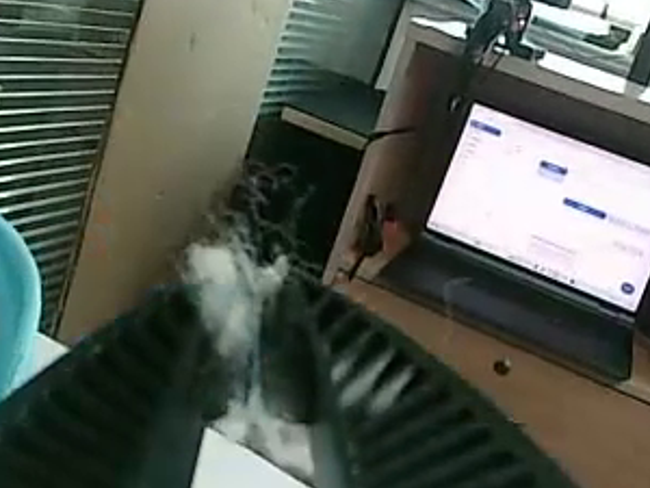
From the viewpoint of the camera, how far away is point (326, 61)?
1830 millimetres

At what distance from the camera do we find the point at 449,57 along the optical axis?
1300 mm

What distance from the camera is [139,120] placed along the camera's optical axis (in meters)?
1.301

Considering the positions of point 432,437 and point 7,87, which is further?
point 7,87

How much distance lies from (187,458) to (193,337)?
1.4cm

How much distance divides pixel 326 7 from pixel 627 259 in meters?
0.693

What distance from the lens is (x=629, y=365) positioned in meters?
1.329

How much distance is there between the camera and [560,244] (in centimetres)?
146.6

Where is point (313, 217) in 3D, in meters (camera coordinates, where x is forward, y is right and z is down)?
(1.941, -0.024, -0.052)

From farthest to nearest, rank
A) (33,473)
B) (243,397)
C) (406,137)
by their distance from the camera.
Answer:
(406,137)
(243,397)
(33,473)

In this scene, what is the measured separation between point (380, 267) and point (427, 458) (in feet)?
4.171

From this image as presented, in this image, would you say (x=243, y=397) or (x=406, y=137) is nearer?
(x=243, y=397)

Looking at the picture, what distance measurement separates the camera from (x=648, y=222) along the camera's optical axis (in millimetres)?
1422

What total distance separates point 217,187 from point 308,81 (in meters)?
0.331

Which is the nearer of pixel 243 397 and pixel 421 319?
pixel 243 397

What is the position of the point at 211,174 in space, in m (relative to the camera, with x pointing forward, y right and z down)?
(1.544, -0.181, -0.110)

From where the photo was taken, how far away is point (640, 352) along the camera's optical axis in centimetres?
139.7

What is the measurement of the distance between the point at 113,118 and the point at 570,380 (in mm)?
679

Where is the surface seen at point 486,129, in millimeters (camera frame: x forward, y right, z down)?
(1465, 244, -173)

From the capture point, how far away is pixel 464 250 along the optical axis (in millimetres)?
1522

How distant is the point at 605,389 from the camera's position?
1265 millimetres

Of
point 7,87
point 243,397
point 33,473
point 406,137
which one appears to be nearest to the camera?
point 33,473

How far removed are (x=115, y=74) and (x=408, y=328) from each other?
0.511 m
